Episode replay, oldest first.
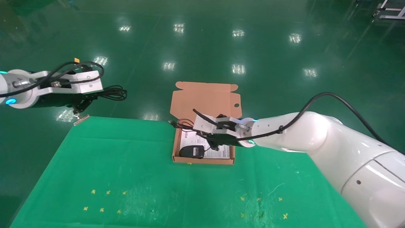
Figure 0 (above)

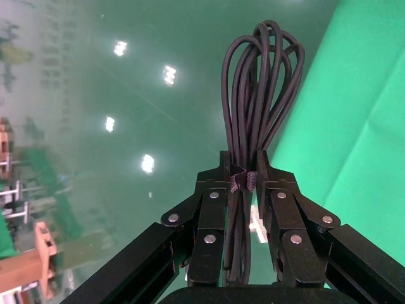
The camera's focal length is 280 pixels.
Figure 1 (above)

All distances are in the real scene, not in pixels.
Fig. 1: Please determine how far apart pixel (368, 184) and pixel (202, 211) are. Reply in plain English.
Pixel (202, 211) lies at a distance from pixel (368, 184) of about 0.36 m.
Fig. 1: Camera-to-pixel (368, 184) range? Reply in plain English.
The estimated depth of pixel (368, 184) from the camera is 0.37 m.
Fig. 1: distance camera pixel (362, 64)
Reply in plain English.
The depth at pixel (362, 64) is 0.36 m.
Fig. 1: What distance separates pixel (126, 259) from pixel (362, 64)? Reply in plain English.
The real-world distance between pixel (126, 259) and pixel (362, 64) is approximately 0.40 m.
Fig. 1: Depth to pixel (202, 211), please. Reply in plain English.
The distance between the lens and pixel (202, 211) is 0.11 m.
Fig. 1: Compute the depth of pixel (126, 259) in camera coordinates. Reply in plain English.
Measured from the camera, pixel (126, 259) is 0.09 m away.
